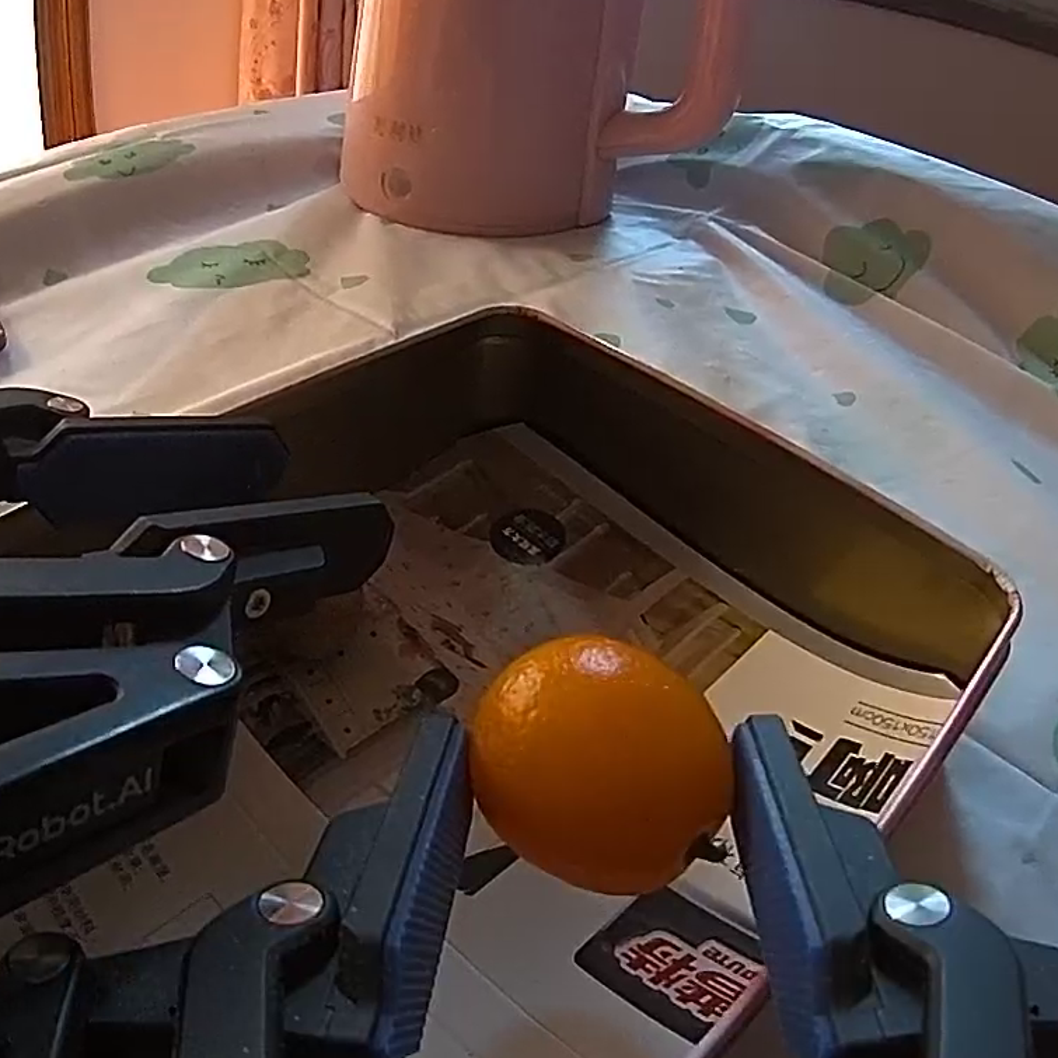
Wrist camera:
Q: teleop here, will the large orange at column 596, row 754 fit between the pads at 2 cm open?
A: no
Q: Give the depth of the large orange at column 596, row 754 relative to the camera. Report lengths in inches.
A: About 4.2 in from the camera.
